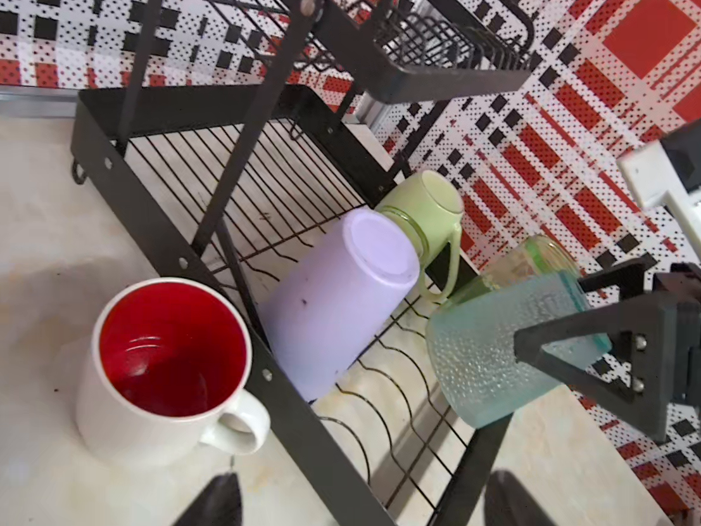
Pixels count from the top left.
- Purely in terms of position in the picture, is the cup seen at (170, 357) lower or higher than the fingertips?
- In the picture, the cup seen at (170, 357) appears higher than the fingertips.
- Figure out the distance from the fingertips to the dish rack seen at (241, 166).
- Around 197 mm to the dish rack seen at (241, 166).
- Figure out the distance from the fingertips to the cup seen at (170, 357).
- Around 248 mm to the cup seen at (170, 357).
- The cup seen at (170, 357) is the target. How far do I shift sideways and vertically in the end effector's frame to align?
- In the gripper's frame, pointing the fingers straight at the cup seen at (170, 357) calls for a shift of 135 mm left and 110 mm down.
